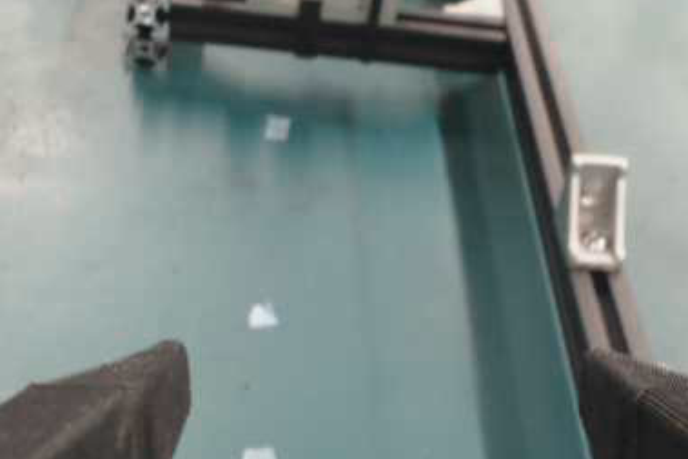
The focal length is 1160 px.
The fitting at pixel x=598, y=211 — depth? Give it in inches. 15.7 in
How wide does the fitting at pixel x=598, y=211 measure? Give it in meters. 0.020 m
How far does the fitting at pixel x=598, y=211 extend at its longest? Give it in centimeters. 3.9 cm
